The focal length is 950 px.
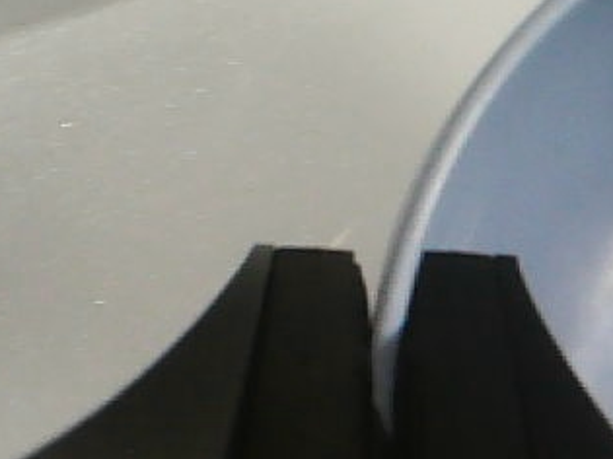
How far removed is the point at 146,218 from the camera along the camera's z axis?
28.4 centimetres

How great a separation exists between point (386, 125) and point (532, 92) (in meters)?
0.154

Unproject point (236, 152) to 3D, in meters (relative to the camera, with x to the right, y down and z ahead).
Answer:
(-0.021, -0.023, 0.286)

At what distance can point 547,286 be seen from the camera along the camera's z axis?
6.11 inches

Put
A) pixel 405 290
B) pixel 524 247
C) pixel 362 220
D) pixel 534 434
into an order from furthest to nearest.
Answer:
pixel 362 220
pixel 524 247
pixel 405 290
pixel 534 434

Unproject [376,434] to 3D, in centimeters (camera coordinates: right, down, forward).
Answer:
(0.7, 1.9, 9.5)

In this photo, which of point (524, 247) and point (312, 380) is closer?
point (312, 380)

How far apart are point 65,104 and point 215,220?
0.056m

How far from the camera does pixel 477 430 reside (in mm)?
85

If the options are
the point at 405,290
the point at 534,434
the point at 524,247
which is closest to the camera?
the point at 534,434

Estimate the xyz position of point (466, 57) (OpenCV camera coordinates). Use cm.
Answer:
(5.0, -5.4, 29.2)

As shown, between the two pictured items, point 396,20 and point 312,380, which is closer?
point 312,380

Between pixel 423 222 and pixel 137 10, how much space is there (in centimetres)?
19.9

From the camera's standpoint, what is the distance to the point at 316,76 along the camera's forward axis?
289 mm

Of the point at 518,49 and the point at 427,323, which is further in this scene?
the point at 518,49

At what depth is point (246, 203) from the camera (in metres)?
0.285

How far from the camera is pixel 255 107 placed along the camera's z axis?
288mm

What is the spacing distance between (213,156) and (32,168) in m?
0.051

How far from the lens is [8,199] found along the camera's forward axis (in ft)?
0.930

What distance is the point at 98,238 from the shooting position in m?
0.283

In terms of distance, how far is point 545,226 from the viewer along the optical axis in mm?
151

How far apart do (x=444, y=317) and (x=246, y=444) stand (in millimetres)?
27
